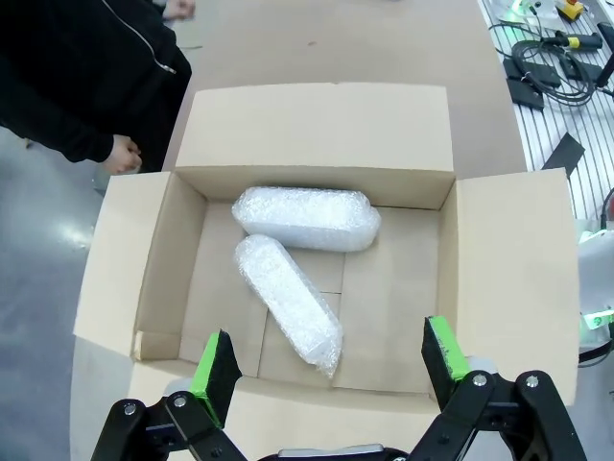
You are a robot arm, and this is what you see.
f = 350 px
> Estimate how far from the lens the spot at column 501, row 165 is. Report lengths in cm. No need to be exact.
46 centimetres
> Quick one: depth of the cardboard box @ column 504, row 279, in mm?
304 millimetres
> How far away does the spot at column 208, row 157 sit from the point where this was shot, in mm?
416 millimetres
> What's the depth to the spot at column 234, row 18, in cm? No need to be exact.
66 centimetres
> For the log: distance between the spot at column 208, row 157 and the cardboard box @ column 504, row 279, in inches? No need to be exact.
14 inches
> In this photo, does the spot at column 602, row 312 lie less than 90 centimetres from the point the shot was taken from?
yes
